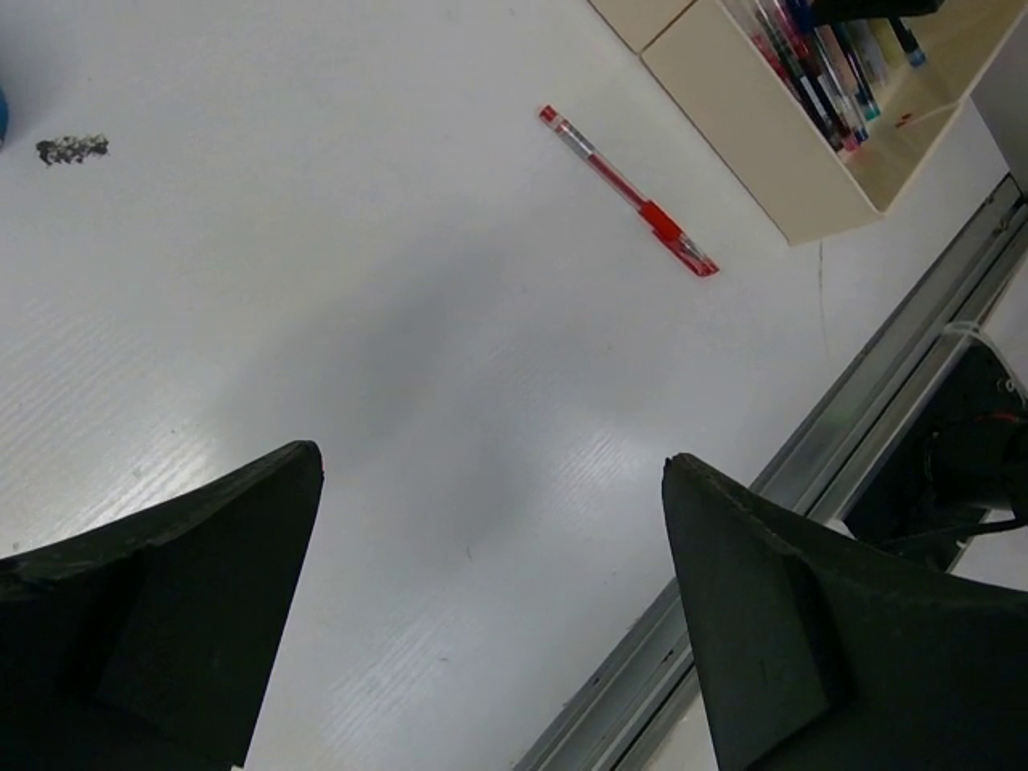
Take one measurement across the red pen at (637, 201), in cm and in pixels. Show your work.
Physical size: about 14.8 cm
Edge pixels: (544, 108), (712, 276)
Size in pixels = sqrt((712 - 544)^2 + (276 - 108)^2) = 238 px
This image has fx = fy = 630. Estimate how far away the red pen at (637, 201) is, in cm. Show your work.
Depth = focal length * physical size / size in pixels = 630 * 14.8 / 238 = 39.2 cm
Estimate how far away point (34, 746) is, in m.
0.067
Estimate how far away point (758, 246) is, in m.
0.426
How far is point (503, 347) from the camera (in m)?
0.357
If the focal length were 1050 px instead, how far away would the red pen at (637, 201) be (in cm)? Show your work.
Depth = focal length * physical size / size in pixels = 1050 * 14.8 / 238 = 65.3 cm
